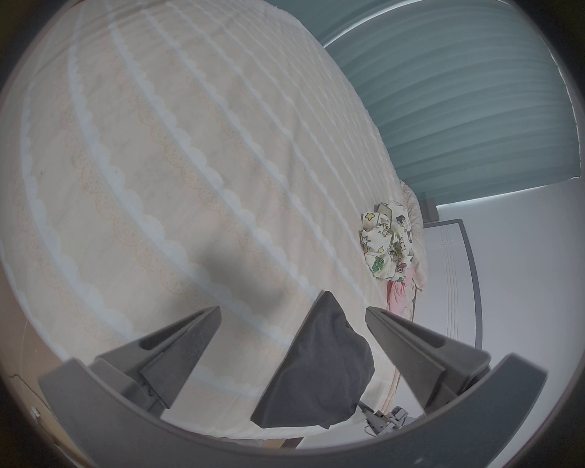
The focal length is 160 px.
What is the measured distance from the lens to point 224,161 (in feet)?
0.515

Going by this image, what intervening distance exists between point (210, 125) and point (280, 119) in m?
0.127

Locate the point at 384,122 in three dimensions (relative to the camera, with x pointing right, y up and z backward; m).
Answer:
(0.786, 0.957, -1.056)

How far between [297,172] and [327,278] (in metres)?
0.175

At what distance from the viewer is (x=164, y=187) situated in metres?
0.114

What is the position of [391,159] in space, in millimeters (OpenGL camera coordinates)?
(938, 711, -1255)

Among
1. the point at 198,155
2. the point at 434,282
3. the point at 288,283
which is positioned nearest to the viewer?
the point at 198,155

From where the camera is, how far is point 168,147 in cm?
11.6

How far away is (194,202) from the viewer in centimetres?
13.3

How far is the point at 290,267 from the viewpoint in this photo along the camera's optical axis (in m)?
0.202

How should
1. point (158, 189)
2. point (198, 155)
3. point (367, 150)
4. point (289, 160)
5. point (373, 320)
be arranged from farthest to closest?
point (367, 150) → point (289, 160) → point (198, 155) → point (158, 189) → point (373, 320)

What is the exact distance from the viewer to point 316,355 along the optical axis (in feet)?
0.624

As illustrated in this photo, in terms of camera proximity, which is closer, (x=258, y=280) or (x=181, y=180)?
(x=181, y=180)

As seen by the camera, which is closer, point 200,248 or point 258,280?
point 200,248

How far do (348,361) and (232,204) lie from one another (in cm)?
31.9

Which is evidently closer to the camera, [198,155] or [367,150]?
[198,155]

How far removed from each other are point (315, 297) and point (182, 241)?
189 mm

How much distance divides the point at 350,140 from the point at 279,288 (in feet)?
1.553

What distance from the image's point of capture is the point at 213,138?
0.149m

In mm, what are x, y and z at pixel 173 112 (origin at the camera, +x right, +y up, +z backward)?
(-127, 131, -117)

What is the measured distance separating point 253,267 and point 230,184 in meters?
0.092

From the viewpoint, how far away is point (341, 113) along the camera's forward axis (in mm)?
436

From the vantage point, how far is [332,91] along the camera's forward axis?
43.6 cm
